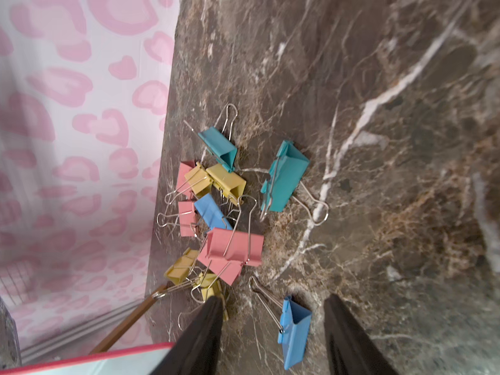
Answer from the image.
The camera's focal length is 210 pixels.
For the teal folded-metal binder clip located at (220, 147) to stay on its side of the gripper but get farther away, must it move right or left in the camera's view?
A) right
B) left
B
If the gripper was sweeping rightward in the camera view to line up with the teal folded-metal binder clip located at (220, 147) and stopped now, which describes its error, overshot or stopped short?
A) stopped short
B) overshot
B
